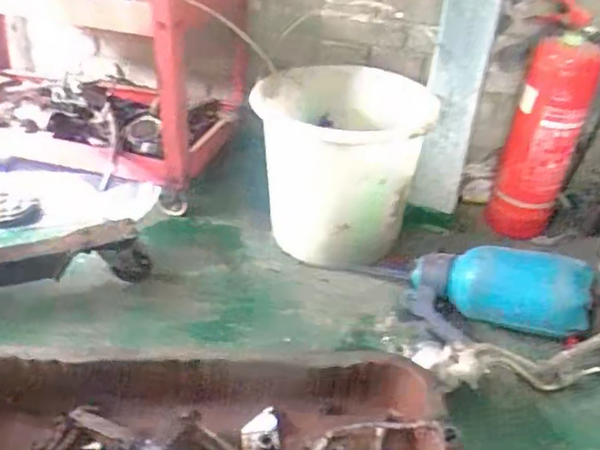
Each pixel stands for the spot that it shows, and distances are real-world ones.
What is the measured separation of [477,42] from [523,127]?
0.190 metres

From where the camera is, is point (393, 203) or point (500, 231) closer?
point (393, 203)

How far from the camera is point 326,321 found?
98.5cm

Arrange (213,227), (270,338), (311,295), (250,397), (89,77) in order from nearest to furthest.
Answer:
(250,397), (270,338), (311,295), (213,227), (89,77)

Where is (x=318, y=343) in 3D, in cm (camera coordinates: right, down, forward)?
(2.9, 19.1, 94.8)

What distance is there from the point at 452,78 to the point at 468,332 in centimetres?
46.0

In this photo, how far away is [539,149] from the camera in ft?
3.739

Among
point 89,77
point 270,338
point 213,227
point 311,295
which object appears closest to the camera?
point 270,338

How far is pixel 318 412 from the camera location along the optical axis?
2.587 feet

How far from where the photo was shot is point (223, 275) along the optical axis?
109.4 cm

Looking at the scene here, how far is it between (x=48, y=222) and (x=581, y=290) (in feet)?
3.346

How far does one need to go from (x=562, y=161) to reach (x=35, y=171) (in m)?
1.085

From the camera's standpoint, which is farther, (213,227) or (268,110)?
(213,227)

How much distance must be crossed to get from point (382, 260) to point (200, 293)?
0.341 metres

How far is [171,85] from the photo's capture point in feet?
3.974

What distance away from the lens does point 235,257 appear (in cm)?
114.2

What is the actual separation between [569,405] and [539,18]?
0.767m

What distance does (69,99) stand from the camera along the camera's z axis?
132.7 centimetres

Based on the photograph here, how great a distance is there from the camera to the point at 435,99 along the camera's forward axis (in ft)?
3.522

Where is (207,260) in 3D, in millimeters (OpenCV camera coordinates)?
(-177, 67, 1128)

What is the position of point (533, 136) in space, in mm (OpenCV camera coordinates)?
(448, -169, 1128)

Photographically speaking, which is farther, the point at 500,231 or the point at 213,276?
the point at 500,231

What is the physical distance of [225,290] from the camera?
1.051 m
